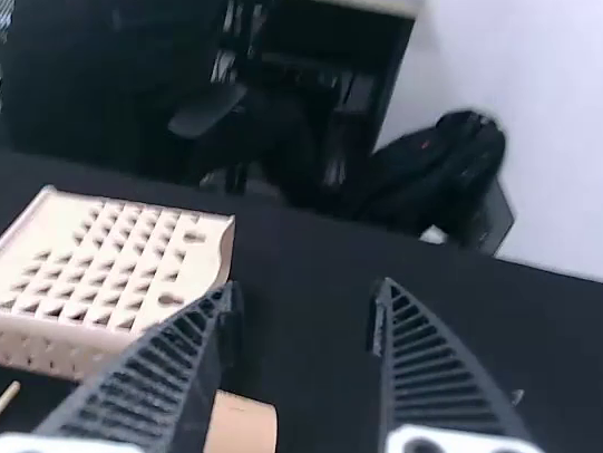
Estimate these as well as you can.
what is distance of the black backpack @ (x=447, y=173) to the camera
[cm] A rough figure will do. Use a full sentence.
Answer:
The range from the camera to the black backpack @ (x=447, y=173) is 112cm.
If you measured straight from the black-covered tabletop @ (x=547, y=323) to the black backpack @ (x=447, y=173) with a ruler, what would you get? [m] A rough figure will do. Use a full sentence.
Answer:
Between the black-covered tabletop @ (x=547, y=323) and the black backpack @ (x=447, y=173), the distance is 0.71m.
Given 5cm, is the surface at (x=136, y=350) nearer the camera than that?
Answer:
No
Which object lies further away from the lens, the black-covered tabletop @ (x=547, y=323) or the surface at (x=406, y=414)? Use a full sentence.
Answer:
Measured from the camera, the farther of the black-covered tabletop @ (x=547, y=323) and the surface at (x=406, y=414) is the black-covered tabletop @ (x=547, y=323).
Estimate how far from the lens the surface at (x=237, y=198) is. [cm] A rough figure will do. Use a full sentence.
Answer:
The surface at (x=237, y=198) appears at a camera distance of 51cm.
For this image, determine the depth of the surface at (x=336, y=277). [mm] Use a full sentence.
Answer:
The estimated depth of the surface at (x=336, y=277) from the camera is 454mm.
